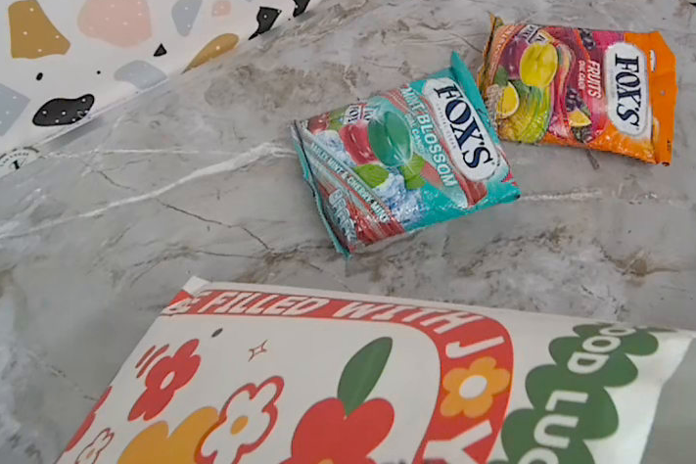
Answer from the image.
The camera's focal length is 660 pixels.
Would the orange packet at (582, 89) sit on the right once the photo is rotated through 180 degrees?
no
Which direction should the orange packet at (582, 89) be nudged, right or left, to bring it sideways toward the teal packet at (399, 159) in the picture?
left
